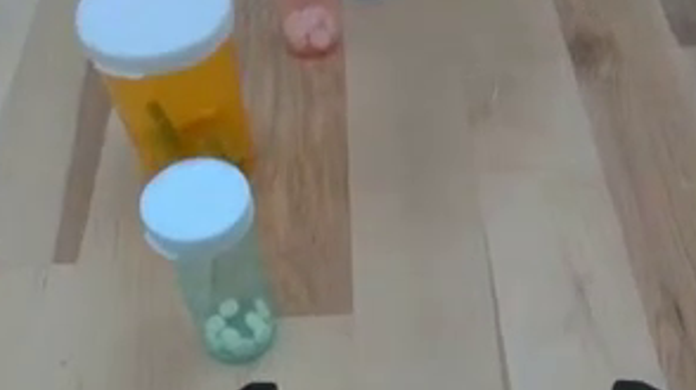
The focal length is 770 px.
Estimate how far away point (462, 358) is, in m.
0.22
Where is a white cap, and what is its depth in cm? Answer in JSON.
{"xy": [155, 10], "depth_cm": 21.8}
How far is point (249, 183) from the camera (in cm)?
26.7
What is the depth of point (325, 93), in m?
0.29
